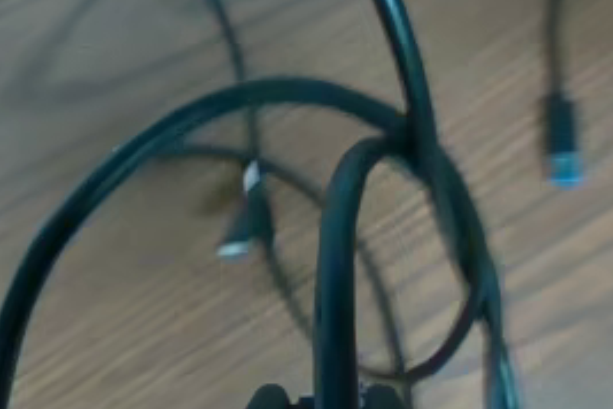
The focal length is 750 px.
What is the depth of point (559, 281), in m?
0.330
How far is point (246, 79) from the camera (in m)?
0.366
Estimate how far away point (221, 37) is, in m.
0.375
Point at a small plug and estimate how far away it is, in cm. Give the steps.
Position in the image: (563, 152)
Endpoints: (560, 94), (565, 186)
Apparent size = √((565 - 560)² + (186 - 94)²) = 92 px
Real size ≈ 4.4 cm
Depth = focal length · real size / apparent size = 750 · 4.4 / 92 = 35.9 cm
